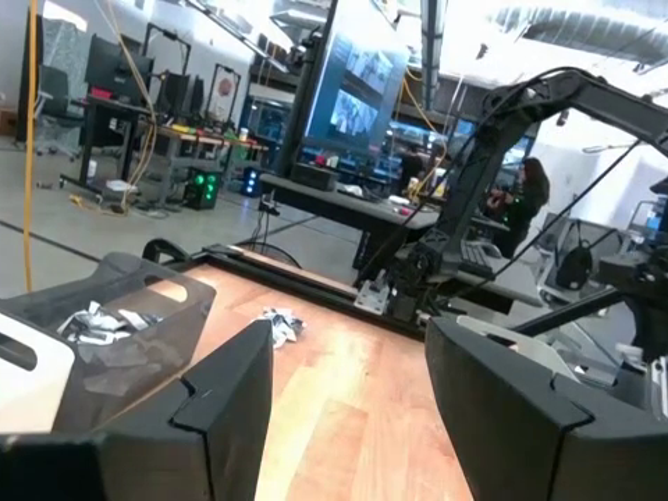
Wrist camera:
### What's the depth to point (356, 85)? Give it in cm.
133.3 cm.

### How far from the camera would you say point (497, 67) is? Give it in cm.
472.0 cm.

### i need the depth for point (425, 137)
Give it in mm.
4830 mm.

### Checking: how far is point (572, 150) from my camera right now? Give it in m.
4.434 m.

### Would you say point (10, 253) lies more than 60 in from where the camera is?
Yep.

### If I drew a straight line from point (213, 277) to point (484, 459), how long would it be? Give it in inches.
28.3 in.

